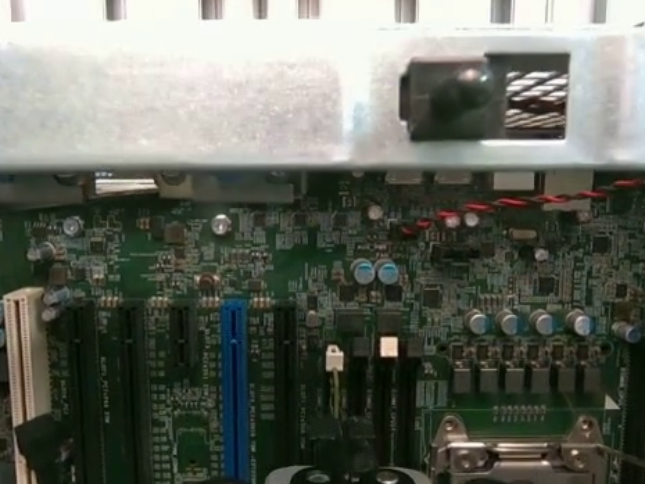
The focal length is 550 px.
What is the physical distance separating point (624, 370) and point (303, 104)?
8.55 inches

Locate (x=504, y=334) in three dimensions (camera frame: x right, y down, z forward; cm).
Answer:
(7.3, 3.8, 22.2)

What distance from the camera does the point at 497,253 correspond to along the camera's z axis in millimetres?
219

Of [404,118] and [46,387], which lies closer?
[404,118]

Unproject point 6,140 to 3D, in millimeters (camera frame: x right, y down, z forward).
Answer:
(-36, -12, 62)

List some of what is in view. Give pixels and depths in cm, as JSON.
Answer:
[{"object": "processor socket", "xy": [518, 456], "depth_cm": 22.4}]

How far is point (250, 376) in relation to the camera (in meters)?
0.222

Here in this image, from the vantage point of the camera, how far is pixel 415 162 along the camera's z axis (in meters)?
0.065

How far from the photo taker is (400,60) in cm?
6.3

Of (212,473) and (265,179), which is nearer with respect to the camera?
(265,179)

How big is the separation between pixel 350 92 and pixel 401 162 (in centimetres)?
1.0

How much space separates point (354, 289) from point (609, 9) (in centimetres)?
15.5

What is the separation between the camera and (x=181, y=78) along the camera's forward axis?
0.062 meters

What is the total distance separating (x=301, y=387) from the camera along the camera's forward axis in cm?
22.2

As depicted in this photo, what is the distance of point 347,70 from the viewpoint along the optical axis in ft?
0.206

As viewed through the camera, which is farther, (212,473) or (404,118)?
(212,473)

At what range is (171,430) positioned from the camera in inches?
8.80
